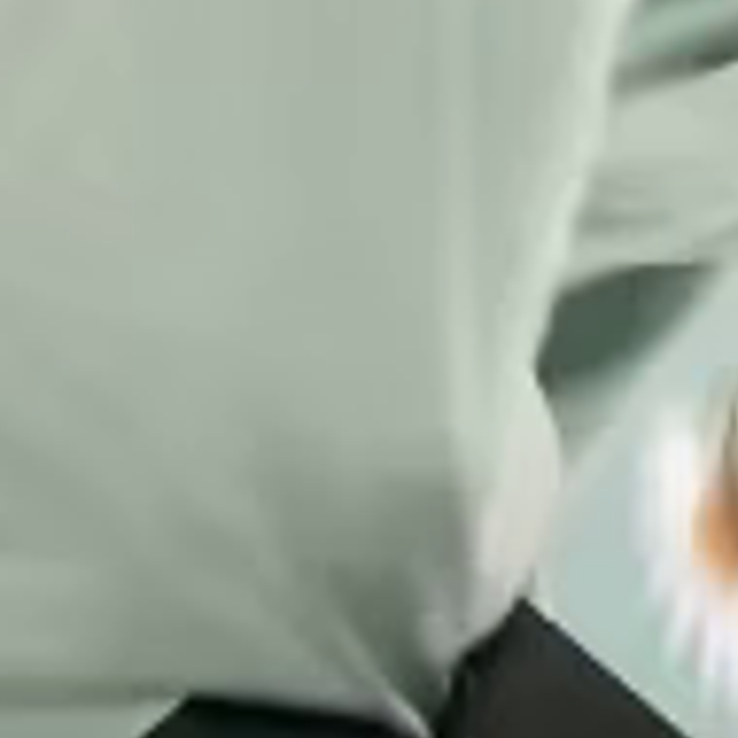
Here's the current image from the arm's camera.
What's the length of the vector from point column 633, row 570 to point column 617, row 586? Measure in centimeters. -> 1.0cm.
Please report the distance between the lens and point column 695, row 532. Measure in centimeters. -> 71.5cm.
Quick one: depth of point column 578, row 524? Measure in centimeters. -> 66.4cm.
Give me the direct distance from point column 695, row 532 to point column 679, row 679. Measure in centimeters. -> 6.4cm.
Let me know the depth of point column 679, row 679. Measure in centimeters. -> 67.8cm.
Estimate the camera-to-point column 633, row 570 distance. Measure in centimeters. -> 67.8cm.
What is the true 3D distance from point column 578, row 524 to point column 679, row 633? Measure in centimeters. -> 6.2cm.
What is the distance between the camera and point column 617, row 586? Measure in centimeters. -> 67.2cm.
